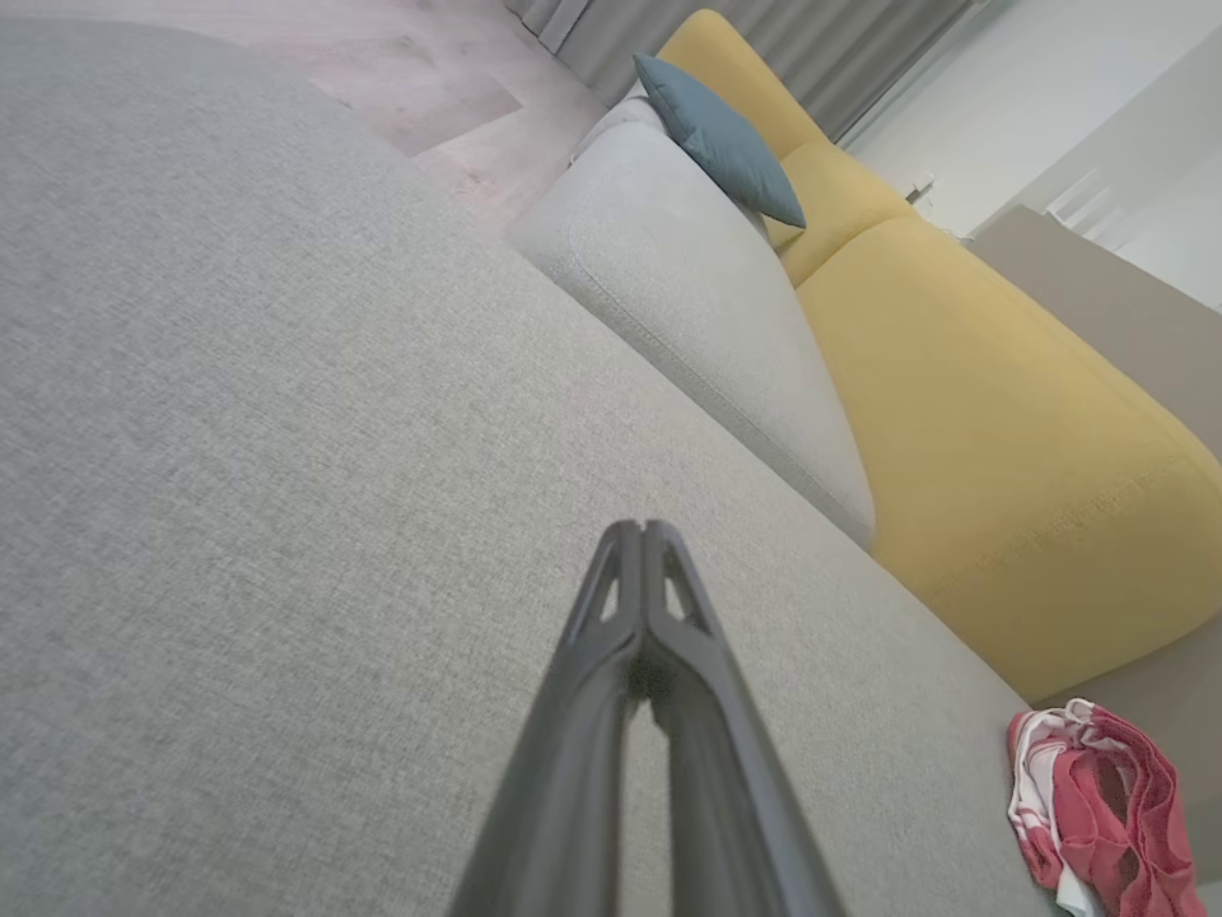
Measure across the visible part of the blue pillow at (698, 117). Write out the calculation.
Real size: about 65.5 cm
Edges: (638, 54), (803, 227)
Size in pixels = sqrt((803 - 638)^2 + (227 - 54)^2) = 239 px
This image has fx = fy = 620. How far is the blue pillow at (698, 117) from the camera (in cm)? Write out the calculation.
Depth = focal length * real size / size in pixels = 620 * 65.5 / 239 = 169.9 cm
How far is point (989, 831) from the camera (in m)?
0.36
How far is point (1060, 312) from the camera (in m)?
1.32
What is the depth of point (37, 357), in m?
0.16
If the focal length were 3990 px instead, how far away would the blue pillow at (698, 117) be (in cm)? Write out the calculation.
Depth = focal length * real size / size in pixels = 3990 * 65.5 / 239 = 1093.5 cm
